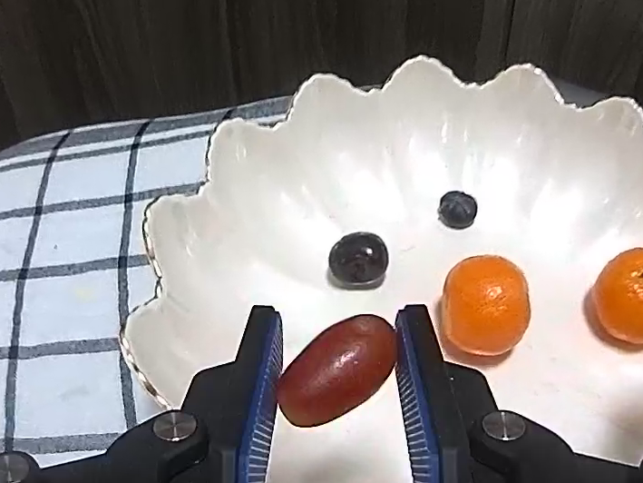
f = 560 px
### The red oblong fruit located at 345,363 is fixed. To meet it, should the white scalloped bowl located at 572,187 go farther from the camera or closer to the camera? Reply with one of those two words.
closer

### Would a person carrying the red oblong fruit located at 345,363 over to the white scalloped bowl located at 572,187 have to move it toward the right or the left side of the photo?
right

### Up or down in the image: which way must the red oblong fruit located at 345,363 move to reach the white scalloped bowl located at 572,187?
up

